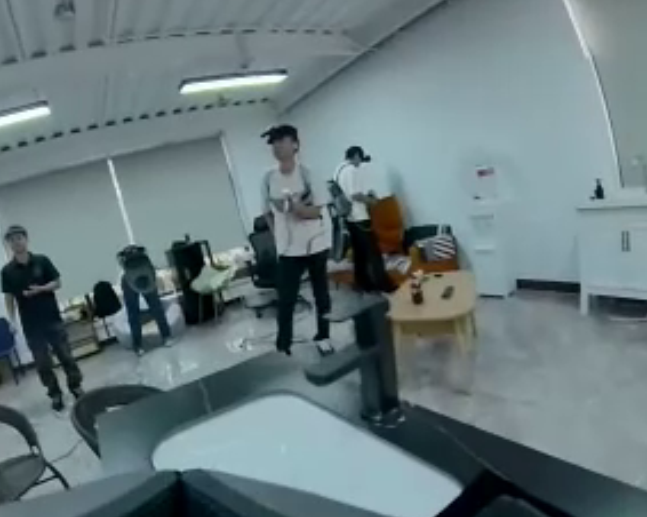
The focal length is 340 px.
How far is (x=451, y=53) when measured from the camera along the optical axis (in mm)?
3335

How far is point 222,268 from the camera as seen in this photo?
13.983ft

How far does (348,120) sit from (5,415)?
4613 mm

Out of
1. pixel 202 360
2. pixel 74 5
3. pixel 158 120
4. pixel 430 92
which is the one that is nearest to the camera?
pixel 74 5

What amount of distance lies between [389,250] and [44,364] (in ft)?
12.545

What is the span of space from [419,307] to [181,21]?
282.4cm

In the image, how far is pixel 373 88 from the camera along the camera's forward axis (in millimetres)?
4089

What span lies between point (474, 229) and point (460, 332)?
182.5cm

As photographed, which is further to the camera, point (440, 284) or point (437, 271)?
point (437, 271)

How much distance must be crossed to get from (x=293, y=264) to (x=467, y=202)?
192.9 cm

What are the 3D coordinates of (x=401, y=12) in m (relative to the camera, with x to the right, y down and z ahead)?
(0.929, -2.409, 3.308)

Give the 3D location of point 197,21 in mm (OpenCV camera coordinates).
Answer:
(-904, -2082, 2590)

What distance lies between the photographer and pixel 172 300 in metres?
4.264

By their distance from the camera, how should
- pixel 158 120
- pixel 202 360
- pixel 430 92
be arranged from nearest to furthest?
1. pixel 202 360
2. pixel 430 92
3. pixel 158 120

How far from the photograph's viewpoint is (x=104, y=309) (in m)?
3.820

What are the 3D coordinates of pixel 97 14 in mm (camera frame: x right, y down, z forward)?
(-1441, -1872, 1896)

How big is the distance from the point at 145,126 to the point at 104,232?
1.579m

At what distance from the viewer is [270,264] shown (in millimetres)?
4230

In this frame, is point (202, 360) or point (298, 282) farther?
point (202, 360)

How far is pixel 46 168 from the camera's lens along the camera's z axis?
3.378 m

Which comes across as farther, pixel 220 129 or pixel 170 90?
pixel 220 129

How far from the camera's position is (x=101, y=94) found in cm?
304.9

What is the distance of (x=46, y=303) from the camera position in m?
2.229
